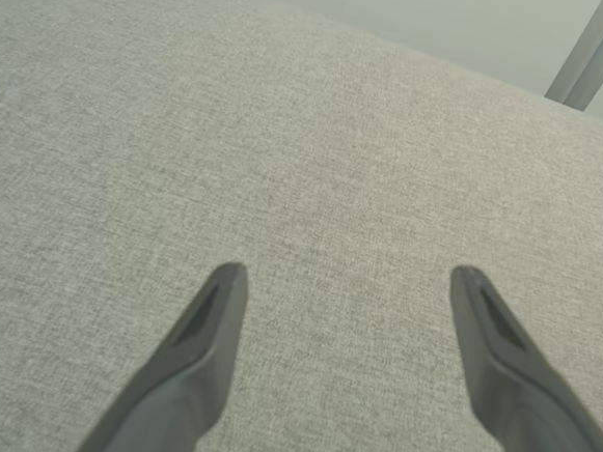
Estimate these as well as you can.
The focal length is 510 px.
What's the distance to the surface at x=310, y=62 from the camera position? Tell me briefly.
Maybe 0.332 m.
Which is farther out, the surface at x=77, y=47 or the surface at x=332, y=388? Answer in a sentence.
The more distant is the surface at x=77, y=47.
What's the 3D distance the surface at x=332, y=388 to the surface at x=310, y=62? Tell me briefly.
Close to 0.229 m.
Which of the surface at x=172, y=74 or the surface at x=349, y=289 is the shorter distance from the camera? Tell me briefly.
the surface at x=349, y=289
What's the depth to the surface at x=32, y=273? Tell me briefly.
Looks like 0.177 m.
